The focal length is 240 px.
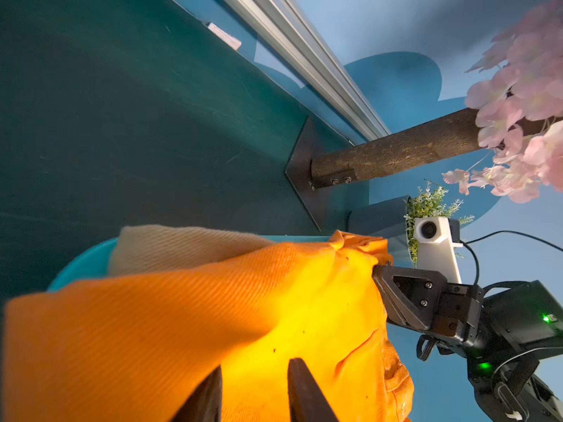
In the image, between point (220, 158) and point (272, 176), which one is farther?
point (272, 176)

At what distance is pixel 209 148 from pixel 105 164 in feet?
0.330

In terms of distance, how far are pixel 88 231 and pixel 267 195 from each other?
201 mm

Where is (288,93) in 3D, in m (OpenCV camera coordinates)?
(0.009, -0.168, 0.367)

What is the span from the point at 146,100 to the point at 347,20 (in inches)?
10.23

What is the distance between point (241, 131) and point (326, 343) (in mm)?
224

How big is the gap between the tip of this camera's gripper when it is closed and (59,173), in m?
0.163

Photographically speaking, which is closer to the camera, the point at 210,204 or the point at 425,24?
the point at 210,204

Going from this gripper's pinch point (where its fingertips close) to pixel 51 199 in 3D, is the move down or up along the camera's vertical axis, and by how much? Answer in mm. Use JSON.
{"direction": "up", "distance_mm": 59}

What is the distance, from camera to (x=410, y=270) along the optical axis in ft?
0.905

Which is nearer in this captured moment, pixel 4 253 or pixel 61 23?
pixel 4 253

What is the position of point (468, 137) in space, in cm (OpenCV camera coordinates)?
(20.9, -7.8, 29.4)

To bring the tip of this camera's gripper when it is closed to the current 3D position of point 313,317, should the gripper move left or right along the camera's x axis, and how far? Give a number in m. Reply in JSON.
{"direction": "right", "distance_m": 0.033}

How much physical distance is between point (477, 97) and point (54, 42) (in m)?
0.384

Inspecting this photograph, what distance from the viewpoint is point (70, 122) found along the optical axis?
148 mm

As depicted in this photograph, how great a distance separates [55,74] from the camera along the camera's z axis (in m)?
0.142

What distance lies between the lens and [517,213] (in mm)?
616

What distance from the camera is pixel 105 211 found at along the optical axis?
16.2 centimetres

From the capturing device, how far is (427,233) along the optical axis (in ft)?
1.104

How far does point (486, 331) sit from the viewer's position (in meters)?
0.267

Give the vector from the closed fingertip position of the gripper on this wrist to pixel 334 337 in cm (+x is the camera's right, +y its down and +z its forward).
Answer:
(5.3, 4.8, 11.0)

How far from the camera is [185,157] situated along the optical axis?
0.719ft

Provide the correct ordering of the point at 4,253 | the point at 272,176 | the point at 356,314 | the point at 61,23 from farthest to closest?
the point at 272,176 > the point at 356,314 > the point at 61,23 > the point at 4,253

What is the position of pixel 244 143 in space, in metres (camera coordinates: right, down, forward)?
(-0.047, -0.076, 0.284)

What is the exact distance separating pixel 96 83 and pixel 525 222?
2.741 ft

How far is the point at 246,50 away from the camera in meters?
0.287

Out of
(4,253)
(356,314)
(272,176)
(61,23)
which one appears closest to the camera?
(4,253)
